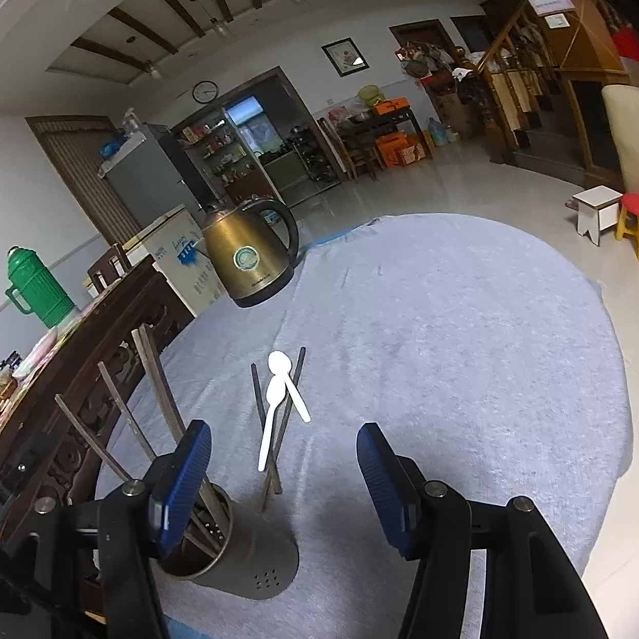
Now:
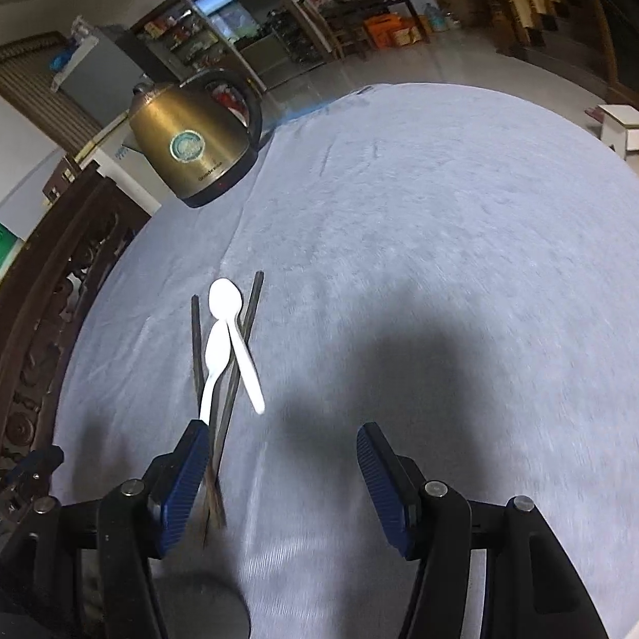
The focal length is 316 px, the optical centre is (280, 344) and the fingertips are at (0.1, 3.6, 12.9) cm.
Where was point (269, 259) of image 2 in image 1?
[309, 341]
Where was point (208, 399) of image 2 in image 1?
[270, 419]
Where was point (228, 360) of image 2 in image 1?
[283, 396]
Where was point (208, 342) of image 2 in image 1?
[268, 388]
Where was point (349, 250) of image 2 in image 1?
[362, 332]
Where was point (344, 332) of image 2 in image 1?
[359, 375]
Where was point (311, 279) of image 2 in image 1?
[338, 350]
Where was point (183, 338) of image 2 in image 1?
[245, 390]
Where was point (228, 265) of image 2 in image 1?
[279, 344]
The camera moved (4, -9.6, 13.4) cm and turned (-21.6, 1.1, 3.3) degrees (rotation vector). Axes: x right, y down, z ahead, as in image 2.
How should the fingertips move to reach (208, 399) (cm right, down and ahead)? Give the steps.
Same point in image 1: (270, 419)
Lens distortion: small
Without the rotation = (270, 419) rotated by (21.6, -1.1, -3.3) degrees = (265, 299)
Shift in y = 299 − 399 = -100 px
Pixels from centre = 299 − 344 = -45 px
Depth = (focal length × move down − pixels from centre × move ahead) / shift = (316 × (-9.6) − (-45) × 13.4) / (-100) = (-3033.6 − (-603)) / (-100) = -2430.6 / (-100) = 24.3 cm
Right of the camera ≈ -5.7 cm
Down from the camera ≈ 4.3 cm
Offset = (right, down, depth) − fingertips = (-5.7, 4.3, 24.3) − (0.1, 3.6, 12.9) = (-5.8, 0.7, 11.4) cm
If I closed now, would that point be between the fingertips? no
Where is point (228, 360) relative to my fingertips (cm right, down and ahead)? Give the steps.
Same point in image 1: (283, 396)
Lens distortion: small
Without the rotation = (283, 396) rotated by (21.6, -1.1, -3.3) degrees = (276, 275)
Shift in y = 275 − 360 = -85 px
Pixels from centre = 275 − 344 = -69 px
Depth = (focal length × move down − pixels from centre × move ahead) / shift = (316 × (-9.6) − (-69) × 13.4) / (-85) = (-3033.6 − (-924.6)) / (-85) = -2109 / (-85) = 24.8 cm
Right of the camera = (x − centre x) × depth / focal length = (228 − 280) × 24.8 / 316 = -4.1 cm
Down from the camera = (y − centre y) × depth / focal length = (360 − 344) × 24.8 / 316 = 1.3 cm
Offset = (right, down, depth) − fingertips = (-4.1, 1.3, 24.8) − (0.1, 3.6, 12.9) = (-4.2, -2.3, 11.9) cm
If I closed now, would that point be between the fingertips? no
